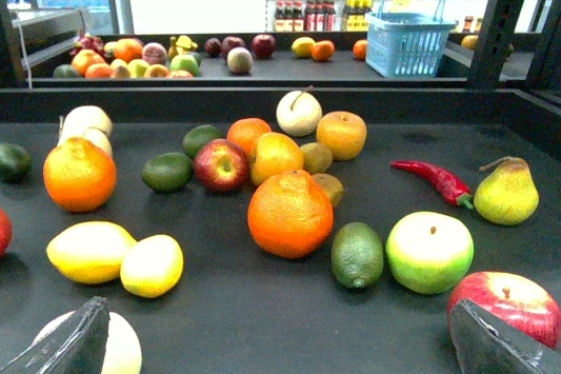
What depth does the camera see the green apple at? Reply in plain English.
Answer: Measured from the camera, the green apple is 42.6 cm away.
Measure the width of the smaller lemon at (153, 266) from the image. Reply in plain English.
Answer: The width across the smaller lemon at (153, 266) works out to 6.7 cm.
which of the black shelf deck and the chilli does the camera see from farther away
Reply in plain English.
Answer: Of the pair the black shelf deck and the chilli, the one farther out is the chilli.
